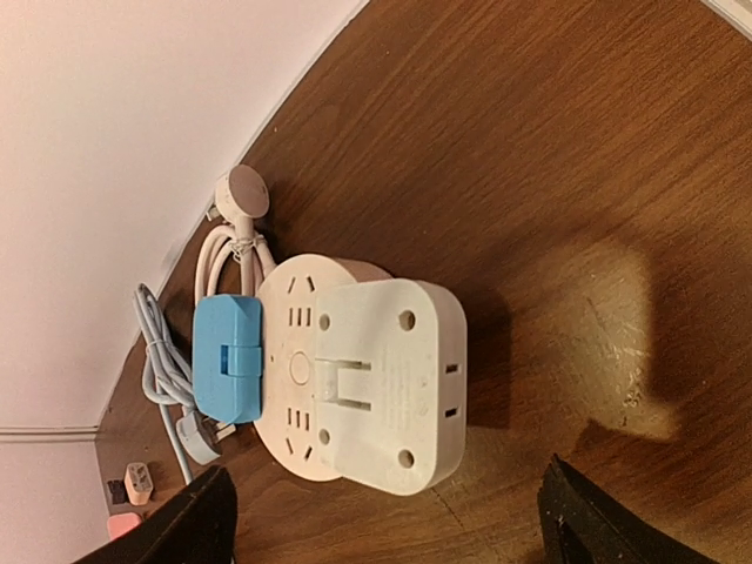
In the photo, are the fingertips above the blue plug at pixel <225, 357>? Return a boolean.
False
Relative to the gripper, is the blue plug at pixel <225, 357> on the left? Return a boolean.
True
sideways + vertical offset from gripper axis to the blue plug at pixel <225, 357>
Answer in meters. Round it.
Left: 0.08 meters, down: 0.02 meters
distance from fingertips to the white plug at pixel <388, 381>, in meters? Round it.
About 0.03 meters
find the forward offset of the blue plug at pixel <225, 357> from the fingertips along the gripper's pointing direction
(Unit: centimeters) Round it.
About 9 centimeters
